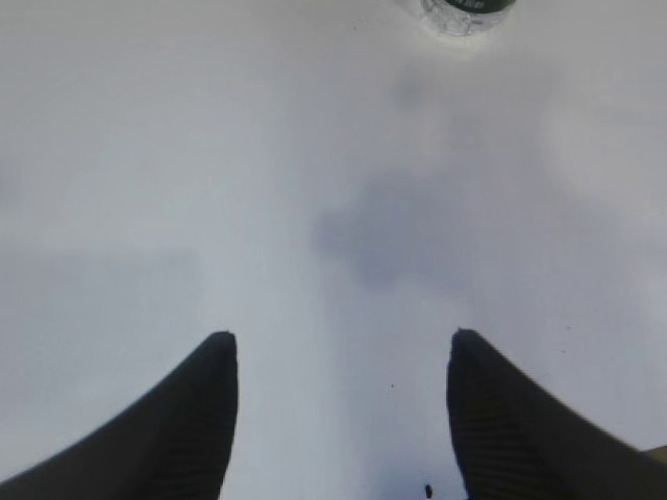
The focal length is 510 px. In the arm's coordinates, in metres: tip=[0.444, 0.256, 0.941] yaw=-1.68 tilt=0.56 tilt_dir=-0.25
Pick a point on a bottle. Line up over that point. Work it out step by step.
Bottle: pixel (462, 18)
Where the gripper would land: (311, 347)
Gap right in the picture ≈ 0.084 m
Gap up in the picture ≈ 0.191 m
Picture right, in the arm's axes = (cos(yaw), sin(yaw)) = (cos(-1.68), sin(-1.68)) = (-0.109, -0.994)
Picture up, in the arm's axes = (-sin(yaw), cos(yaw)) = (0.994, -0.109)
Move = gap right * picture right + gap up * picture up = 0.084 * (-0.109, -0.994) + 0.191 * (0.994, -0.109) = (0.181, -0.104) m
Goal = tip + move = (0.444, 0.256) + (0.181, -0.104) = (0.625, 0.152) m
Distance to move = sqrt(0.181^2 + (-0.104)^2) = 0.209 m
Lined up before moving (within 0.02 m)? 0.209 >= 0.02, so no
